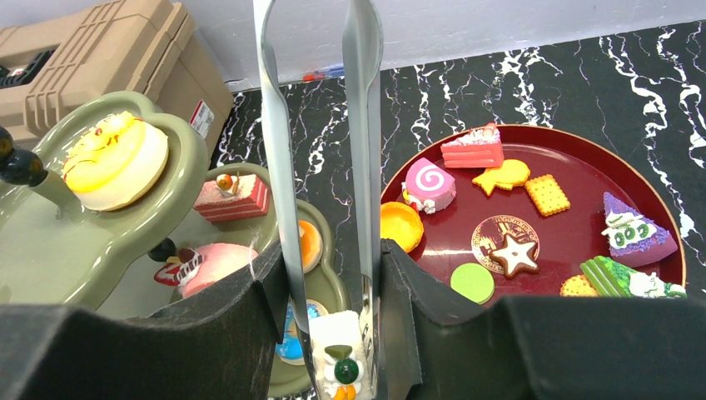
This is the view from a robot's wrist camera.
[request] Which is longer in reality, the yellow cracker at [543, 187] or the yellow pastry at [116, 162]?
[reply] the yellow pastry
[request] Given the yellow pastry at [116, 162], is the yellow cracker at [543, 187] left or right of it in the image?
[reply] right
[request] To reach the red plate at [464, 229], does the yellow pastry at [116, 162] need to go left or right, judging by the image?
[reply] right
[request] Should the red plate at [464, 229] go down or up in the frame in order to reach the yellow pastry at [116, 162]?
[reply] up
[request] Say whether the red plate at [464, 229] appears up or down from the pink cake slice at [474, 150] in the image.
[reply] down
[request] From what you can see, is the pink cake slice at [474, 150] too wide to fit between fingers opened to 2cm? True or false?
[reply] true
